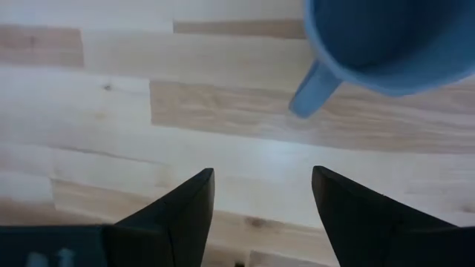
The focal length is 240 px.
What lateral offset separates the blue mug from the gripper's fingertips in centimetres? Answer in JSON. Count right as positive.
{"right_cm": 11.2}

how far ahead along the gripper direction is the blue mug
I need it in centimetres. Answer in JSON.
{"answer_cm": 10.7}

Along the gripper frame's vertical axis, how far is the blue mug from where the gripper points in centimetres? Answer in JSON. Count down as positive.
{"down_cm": -5.9}

